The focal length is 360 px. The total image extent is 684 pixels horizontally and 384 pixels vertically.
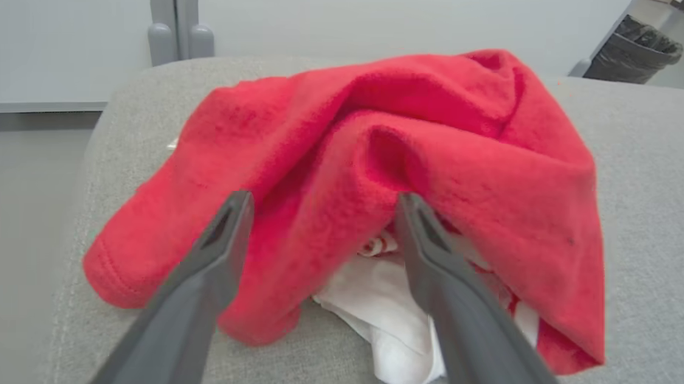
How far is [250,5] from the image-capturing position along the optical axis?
599 mm

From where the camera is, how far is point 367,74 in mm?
137

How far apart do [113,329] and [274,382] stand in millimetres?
84

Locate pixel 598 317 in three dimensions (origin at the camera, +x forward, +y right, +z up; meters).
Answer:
(0.158, 0.105, -0.051)

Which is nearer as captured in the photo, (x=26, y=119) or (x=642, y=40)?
(x=26, y=119)

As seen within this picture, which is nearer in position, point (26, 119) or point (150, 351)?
point (150, 351)

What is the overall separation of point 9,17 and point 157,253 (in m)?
0.62

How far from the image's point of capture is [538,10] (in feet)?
2.62

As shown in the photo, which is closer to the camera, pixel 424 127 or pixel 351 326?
pixel 424 127

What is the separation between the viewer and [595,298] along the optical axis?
0.16 m

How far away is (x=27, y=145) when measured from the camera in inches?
24.67

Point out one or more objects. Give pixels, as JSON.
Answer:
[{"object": "black bin", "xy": [638, 44]}]

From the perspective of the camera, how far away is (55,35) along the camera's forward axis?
52.9cm

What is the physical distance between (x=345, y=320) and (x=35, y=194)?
2.153 feet

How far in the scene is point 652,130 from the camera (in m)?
0.40

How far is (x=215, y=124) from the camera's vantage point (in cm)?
17.7

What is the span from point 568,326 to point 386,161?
0.332 ft

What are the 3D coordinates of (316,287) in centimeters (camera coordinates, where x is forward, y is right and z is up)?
(14.7, -1.0, -3.8)
